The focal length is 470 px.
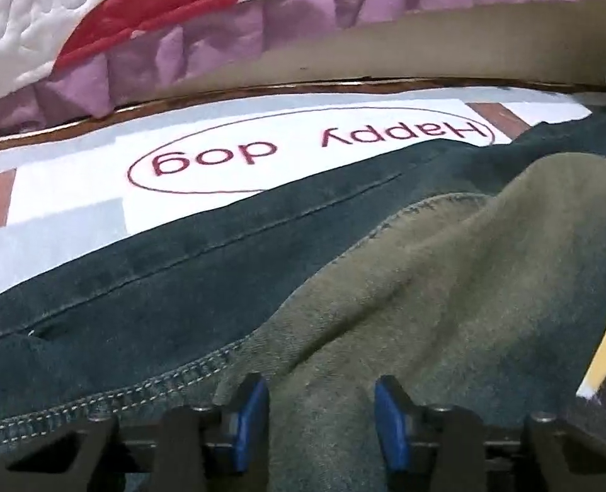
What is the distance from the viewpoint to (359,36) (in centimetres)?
36.1

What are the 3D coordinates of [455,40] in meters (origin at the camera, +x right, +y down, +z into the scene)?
(0.140, -0.195, 0.392)

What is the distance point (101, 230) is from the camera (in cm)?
23.3

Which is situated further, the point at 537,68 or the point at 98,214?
the point at 537,68

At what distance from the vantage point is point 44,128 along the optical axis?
0.307 metres

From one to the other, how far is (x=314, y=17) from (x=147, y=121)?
149 millimetres

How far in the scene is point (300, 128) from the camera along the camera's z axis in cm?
32.4

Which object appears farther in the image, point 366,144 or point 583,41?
point 583,41

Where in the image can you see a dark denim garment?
(158,292)

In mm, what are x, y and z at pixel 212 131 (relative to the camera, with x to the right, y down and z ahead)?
(-62, -80, 313)

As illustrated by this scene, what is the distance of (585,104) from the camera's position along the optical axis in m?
0.442

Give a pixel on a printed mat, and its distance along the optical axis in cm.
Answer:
(57, 185), 26.0 cm

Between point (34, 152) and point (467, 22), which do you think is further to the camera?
point (467, 22)

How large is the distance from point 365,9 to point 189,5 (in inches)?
5.53

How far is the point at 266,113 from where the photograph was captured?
337 millimetres

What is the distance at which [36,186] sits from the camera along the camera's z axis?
0.257 metres

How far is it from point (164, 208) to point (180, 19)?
5.88 inches

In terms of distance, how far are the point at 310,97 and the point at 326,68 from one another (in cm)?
3.4

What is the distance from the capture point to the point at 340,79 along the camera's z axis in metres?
0.388
